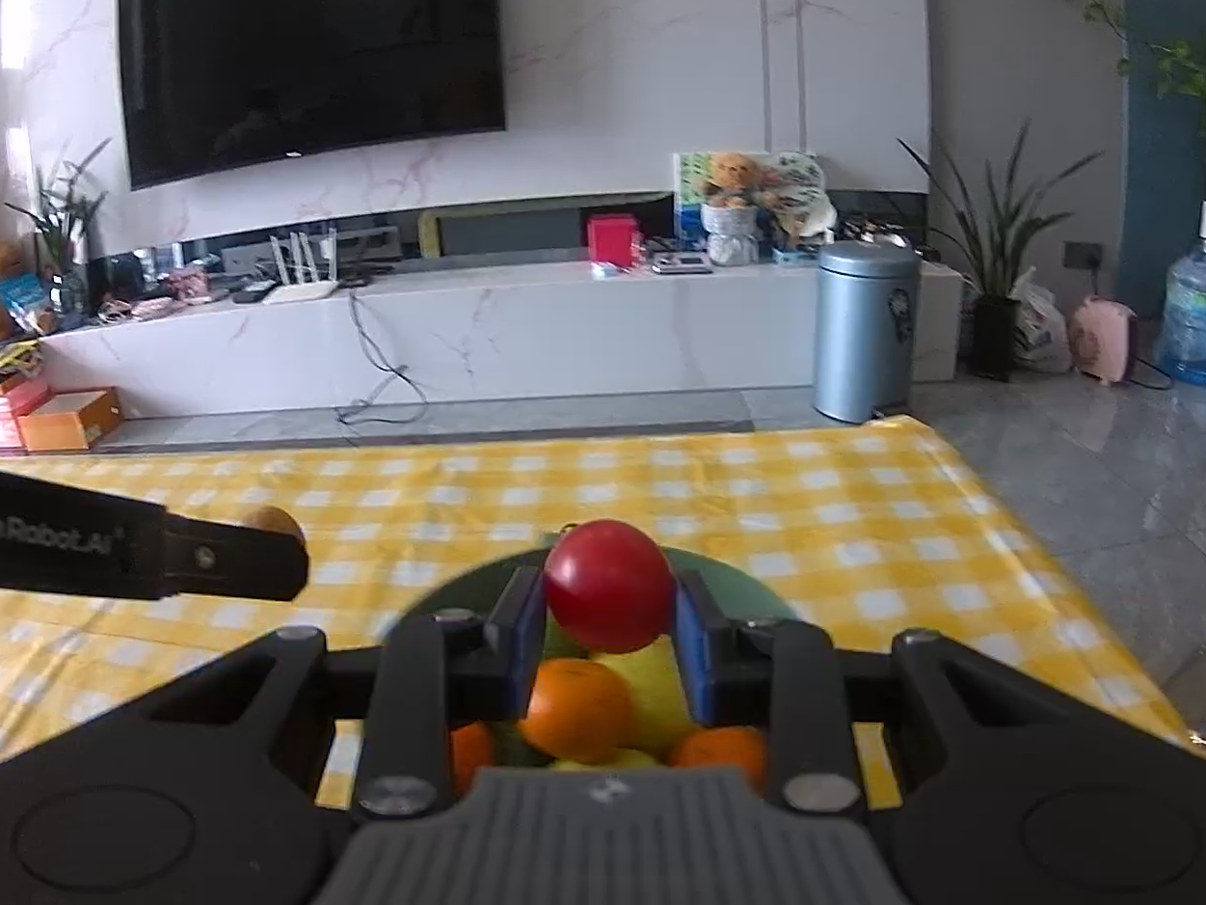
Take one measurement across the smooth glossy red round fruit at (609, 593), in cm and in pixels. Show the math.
True size ~ 2.7 cm
Opposite edges: (609, 519), (609, 653)
Apparent size = 653 - 519 = 134 px
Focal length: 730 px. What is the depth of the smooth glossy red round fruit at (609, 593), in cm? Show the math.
Depth = focal length * true size / apparent size = 730 * 2.7 / 134 = 14.7 cm
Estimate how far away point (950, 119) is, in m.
1.85
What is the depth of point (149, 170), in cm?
178.7
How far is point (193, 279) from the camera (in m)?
2.02
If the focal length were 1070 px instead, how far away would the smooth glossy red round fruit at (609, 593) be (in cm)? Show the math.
Depth = focal length * true size / apparent size = 1070 * 2.7 / 134 = 21.6 cm
